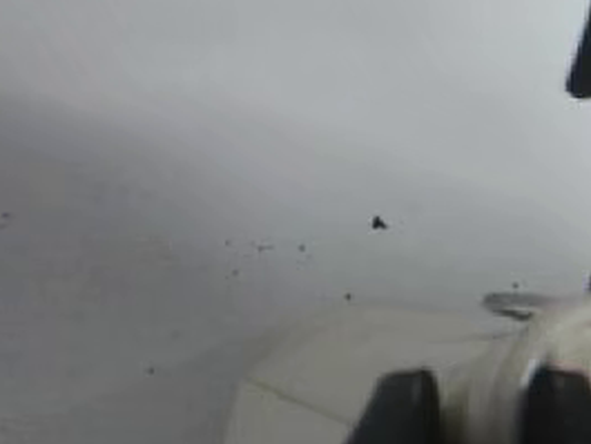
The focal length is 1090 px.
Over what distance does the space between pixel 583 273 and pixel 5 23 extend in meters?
0.151

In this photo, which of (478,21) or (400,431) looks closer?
(400,431)

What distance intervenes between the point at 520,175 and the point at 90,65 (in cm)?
10.8

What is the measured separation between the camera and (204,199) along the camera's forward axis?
264 mm

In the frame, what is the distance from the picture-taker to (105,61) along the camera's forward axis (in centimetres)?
26.5

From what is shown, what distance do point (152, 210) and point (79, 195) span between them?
1.6 centimetres

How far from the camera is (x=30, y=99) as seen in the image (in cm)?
26.2

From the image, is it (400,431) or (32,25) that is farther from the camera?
(32,25)

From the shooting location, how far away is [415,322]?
256mm

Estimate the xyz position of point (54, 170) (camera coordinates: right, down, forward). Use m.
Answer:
(-0.054, -0.012, 0.261)

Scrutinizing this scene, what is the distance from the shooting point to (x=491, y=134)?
0.274m

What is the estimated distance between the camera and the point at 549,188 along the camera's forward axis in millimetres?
275

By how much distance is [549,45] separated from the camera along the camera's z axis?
0.279 m

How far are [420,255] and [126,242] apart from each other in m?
0.069

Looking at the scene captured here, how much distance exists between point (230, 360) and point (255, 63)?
7.1cm

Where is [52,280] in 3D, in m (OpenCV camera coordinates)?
(-0.054, 0.013, 0.258)

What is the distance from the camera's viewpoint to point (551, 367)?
115mm

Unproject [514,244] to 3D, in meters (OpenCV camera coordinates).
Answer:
(0.055, 0.006, 0.272)

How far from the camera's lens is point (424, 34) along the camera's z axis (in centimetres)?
27.5

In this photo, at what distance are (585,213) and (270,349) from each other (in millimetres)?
87

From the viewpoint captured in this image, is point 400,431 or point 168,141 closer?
point 400,431
